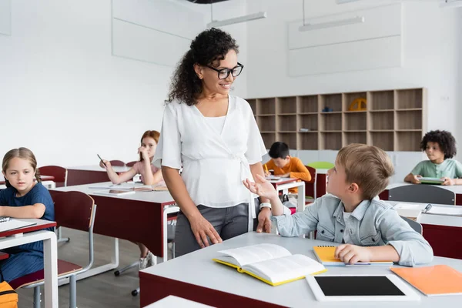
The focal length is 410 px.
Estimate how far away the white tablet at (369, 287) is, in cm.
95.7
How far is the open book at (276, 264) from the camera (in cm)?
110.1
